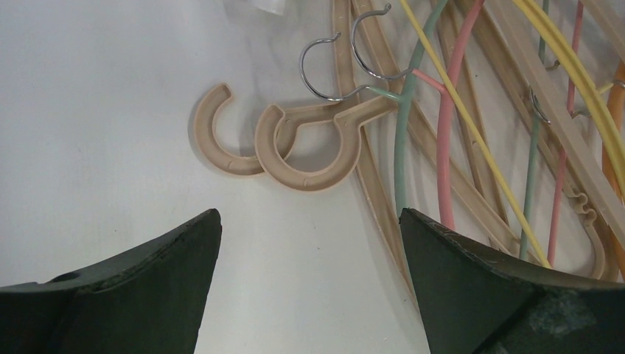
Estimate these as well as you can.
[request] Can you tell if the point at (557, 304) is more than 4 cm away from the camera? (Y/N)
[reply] Y
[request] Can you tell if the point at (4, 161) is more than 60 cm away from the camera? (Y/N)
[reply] N
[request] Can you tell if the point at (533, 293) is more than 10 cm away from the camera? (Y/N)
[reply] N
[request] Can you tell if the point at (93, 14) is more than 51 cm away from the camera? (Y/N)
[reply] N
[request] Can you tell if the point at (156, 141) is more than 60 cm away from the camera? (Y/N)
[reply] N
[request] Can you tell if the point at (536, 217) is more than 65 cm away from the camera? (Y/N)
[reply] N
